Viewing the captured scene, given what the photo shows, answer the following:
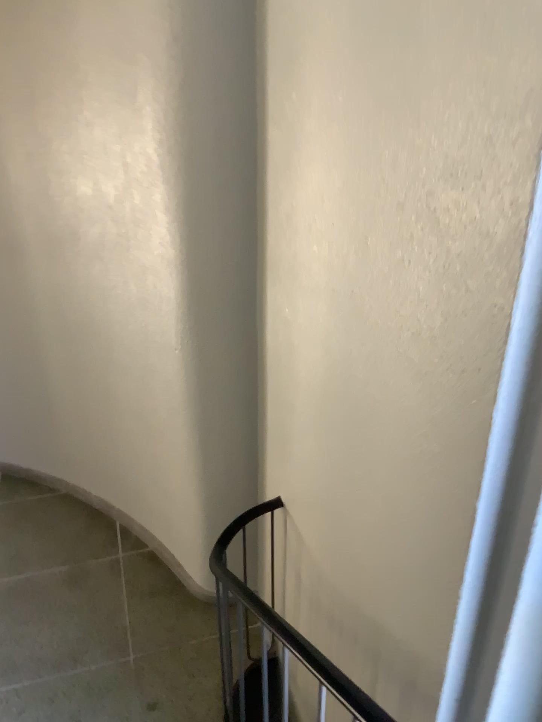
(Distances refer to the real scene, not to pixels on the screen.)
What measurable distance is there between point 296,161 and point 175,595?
2330mm

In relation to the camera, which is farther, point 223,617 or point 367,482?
point 223,617

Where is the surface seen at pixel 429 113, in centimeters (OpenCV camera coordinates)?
(29, -44, 109)

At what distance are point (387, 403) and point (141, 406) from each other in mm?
1892

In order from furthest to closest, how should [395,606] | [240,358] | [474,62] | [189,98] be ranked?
1. [240,358]
2. [189,98]
3. [395,606]
4. [474,62]

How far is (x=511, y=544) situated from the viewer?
1.13 meters

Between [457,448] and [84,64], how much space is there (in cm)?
222

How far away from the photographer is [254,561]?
2781 mm

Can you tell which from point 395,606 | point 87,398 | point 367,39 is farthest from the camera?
point 87,398

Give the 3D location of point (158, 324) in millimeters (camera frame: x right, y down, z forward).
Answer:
(-499, -128, 2691)

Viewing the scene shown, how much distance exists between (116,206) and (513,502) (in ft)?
6.96

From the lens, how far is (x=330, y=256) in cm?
166

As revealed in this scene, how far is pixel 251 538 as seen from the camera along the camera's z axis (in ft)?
8.96

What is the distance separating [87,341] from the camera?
3252 mm

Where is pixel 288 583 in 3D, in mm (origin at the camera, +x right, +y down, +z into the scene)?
(75, 957, 2500)

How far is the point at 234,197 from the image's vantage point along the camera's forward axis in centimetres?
226

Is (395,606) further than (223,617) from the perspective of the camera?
No

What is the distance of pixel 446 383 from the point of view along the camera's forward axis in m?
1.16

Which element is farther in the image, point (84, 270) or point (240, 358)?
point (84, 270)

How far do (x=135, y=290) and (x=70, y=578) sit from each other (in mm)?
1632

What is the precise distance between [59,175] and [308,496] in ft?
6.38

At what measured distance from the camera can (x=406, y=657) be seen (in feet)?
4.83

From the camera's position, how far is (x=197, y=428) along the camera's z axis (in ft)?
8.81
